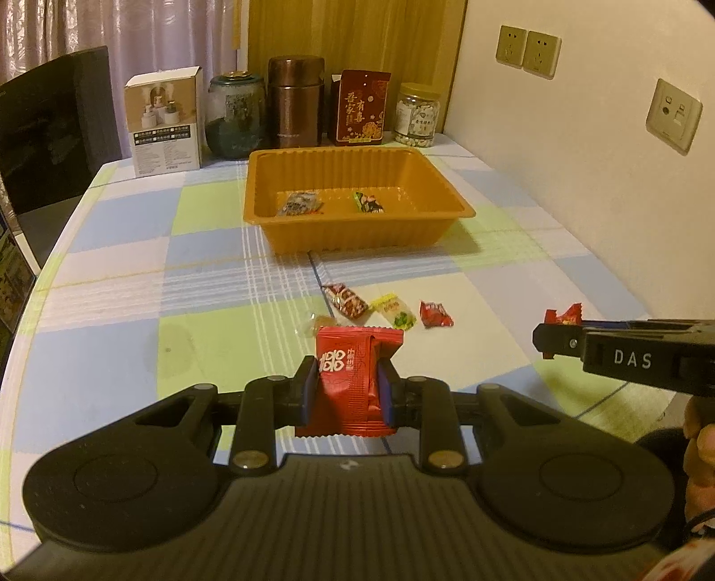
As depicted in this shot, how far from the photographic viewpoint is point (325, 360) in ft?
0.484

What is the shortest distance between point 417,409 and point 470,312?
0.277 meters

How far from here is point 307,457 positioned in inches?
2.42

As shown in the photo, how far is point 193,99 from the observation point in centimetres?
46.2

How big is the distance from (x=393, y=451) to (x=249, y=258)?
0.265 meters

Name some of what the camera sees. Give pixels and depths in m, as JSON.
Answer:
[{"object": "red snack packet", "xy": [353, 380], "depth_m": 0.140}, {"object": "orange tray", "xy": [358, 235], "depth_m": 0.384}, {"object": "desk", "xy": [134, 291], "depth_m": 0.321}]

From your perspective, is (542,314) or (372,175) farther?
(372,175)

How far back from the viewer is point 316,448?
0.752 feet

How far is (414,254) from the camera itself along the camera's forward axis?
41.2 cm

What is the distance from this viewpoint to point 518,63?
50.7cm

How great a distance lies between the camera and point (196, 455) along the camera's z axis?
57 millimetres

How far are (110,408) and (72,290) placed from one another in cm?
18.7

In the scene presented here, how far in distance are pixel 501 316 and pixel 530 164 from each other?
0.408 meters

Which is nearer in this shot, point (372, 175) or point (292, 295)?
point (292, 295)

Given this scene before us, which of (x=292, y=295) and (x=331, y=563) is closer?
(x=331, y=563)

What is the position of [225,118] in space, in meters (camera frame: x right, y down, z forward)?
(-0.225, -0.299, 0.529)

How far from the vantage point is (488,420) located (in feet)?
0.260

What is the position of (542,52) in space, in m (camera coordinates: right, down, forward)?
(0.367, -0.435, 0.439)
